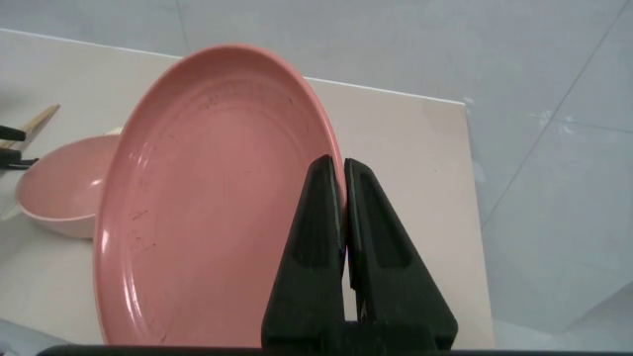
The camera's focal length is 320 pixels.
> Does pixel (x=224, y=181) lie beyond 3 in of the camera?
yes
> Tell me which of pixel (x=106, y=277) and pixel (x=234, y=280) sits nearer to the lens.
Depth-wise, of pixel (x=106, y=277) and pixel (x=234, y=280), the nearer is pixel (x=234, y=280).
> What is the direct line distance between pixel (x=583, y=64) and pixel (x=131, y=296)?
In the real scene, pixel (x=583, y=64) and pixel (x=131, y=296) are separated by 28.4 in, point to point.
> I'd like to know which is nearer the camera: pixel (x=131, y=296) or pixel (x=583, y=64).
In this photo, of pixel (x=131, y=296) and pixel (x=583, y=64), the one closer to the camera is pixel (x=131, y=296).
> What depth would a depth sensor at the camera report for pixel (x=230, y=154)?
The distance from the camera to pixel (x=230, y=154) is 6.7 in.
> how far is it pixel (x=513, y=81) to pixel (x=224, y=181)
The straight-line distance between pixel (x=513, y=81) and pixel (x=224, y=181) is 24.5 in.
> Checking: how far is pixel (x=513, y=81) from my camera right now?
The distance from the camera to pixel (x=513, y=81) comes out to 23.5 in.
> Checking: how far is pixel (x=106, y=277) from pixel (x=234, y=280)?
The segment joining pixel (x=106, y=277) and pixel (x=234, y=280) has a length of 3.5 in.
